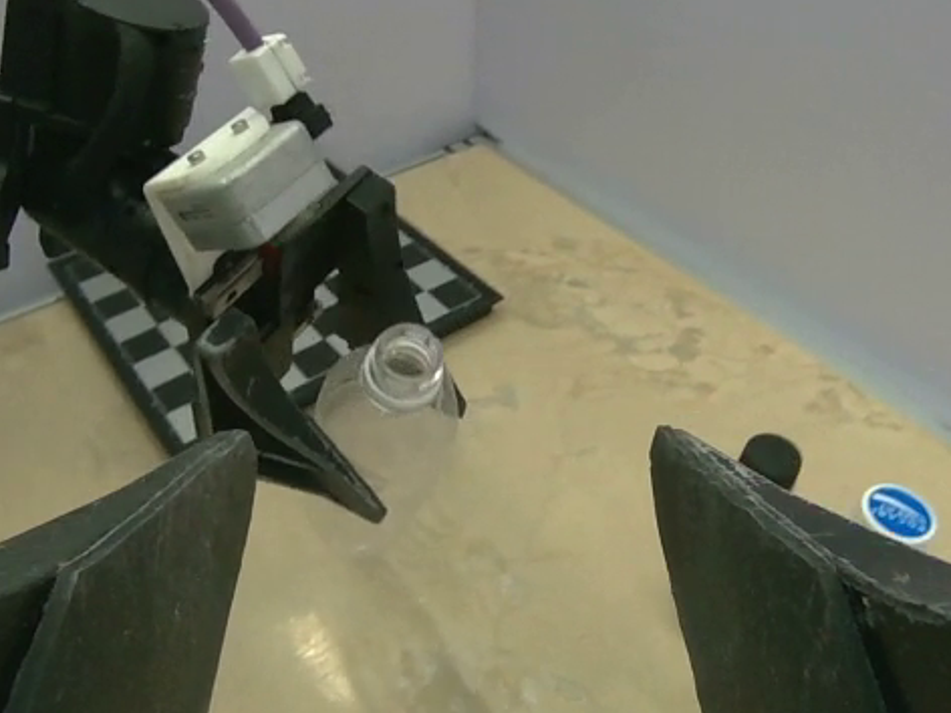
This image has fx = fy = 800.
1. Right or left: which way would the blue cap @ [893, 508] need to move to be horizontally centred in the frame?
Left.
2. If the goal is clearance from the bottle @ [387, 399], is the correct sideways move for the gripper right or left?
Right.
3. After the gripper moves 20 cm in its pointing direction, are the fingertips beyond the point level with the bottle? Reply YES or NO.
YES.
